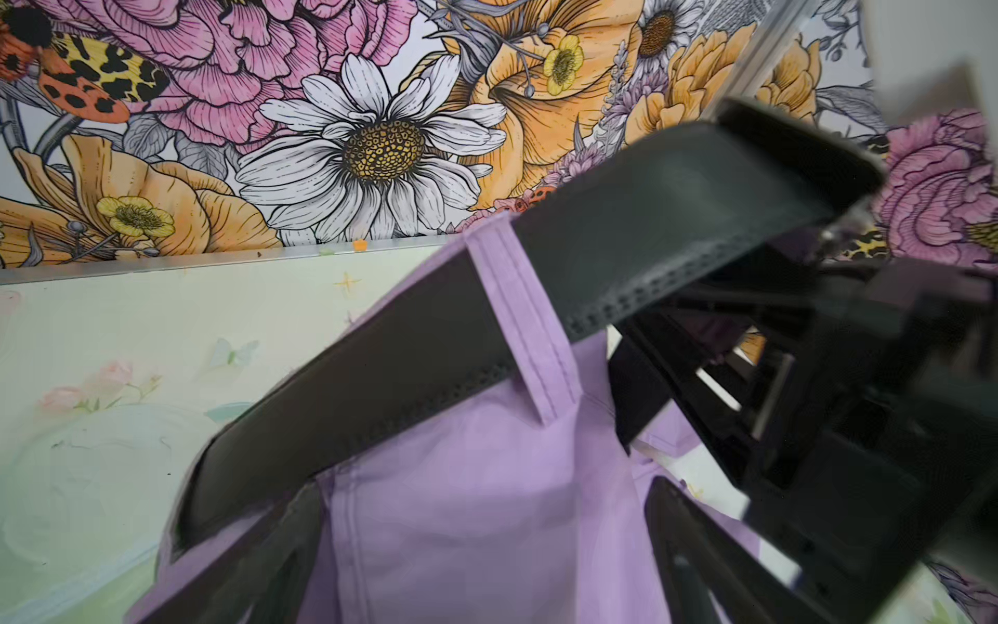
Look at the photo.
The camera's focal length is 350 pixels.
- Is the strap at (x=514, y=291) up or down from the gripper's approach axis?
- Up
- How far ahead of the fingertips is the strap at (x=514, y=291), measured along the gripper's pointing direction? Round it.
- 1 centimetre
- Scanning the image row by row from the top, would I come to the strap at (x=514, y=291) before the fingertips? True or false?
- True
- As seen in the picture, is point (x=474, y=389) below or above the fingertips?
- Above
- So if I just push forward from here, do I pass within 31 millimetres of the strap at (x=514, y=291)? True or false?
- False
